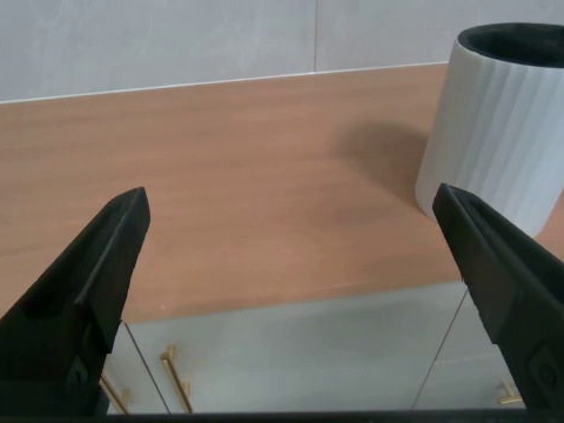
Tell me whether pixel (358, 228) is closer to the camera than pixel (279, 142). Yes
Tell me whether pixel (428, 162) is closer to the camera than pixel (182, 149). Yes
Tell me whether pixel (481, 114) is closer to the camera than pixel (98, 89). Yes
